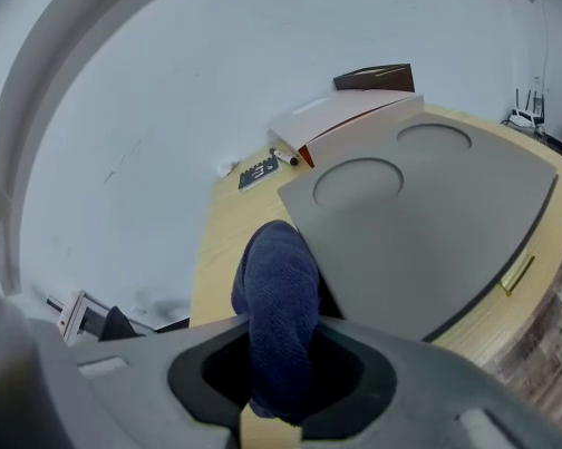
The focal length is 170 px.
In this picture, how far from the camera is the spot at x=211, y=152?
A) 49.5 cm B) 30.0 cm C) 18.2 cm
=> A)
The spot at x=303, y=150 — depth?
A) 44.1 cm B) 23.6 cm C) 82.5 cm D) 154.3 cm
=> B)
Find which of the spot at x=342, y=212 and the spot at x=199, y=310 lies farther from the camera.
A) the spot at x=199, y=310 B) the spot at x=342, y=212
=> A)
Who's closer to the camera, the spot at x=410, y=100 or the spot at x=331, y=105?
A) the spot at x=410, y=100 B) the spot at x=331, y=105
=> A)
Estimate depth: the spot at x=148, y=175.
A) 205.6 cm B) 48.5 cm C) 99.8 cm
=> B)
